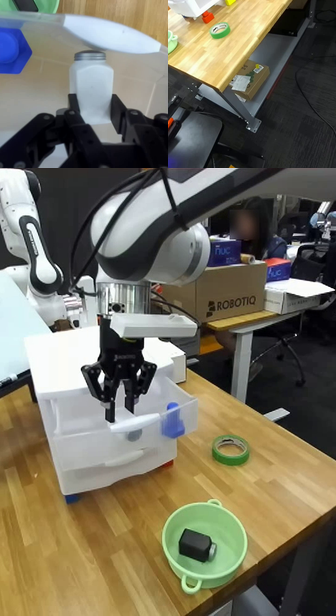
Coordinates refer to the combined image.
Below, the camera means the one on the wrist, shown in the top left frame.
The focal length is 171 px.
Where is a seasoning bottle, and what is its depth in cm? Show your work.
Position in the image: (94, 86)
Opposite edges: (69, 87), (112, 87)
Size in pixels = 112 - 69 = 43 px
True size ≈ 4.0 cm
Depth = focal length · true size / size in pixels = 171 · 4.0 / 43 = 15.9 cm
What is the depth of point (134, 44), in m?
0.130
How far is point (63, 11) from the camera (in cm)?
40.5
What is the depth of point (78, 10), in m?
0.412
